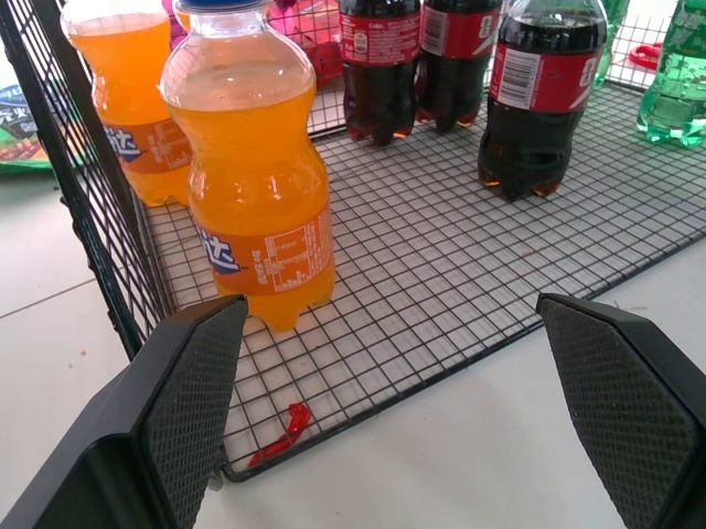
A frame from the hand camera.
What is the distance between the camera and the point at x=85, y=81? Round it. 0.26m
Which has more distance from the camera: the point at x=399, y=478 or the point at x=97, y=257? the point at x=399, y=478
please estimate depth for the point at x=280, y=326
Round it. 0.22m
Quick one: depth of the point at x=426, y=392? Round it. 0.20m
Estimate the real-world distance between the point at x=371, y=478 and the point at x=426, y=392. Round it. 0.05m
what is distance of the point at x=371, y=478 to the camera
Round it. 0.17m
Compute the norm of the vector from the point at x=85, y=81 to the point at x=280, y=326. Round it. 0.19m
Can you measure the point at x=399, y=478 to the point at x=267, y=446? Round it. 0.06m
